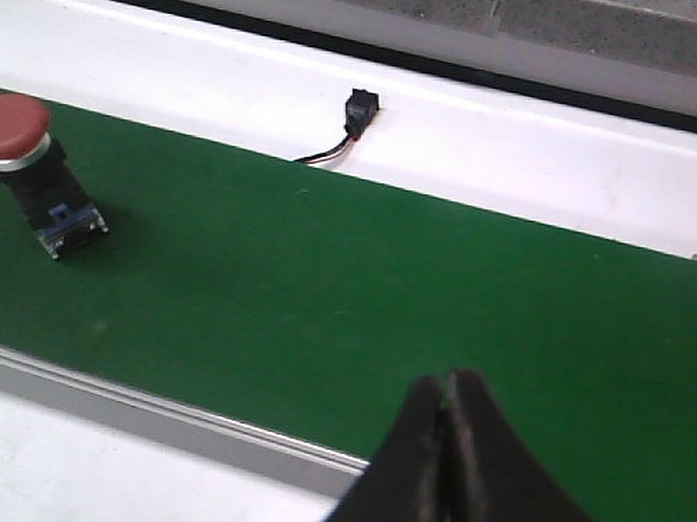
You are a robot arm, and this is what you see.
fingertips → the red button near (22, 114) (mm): 273
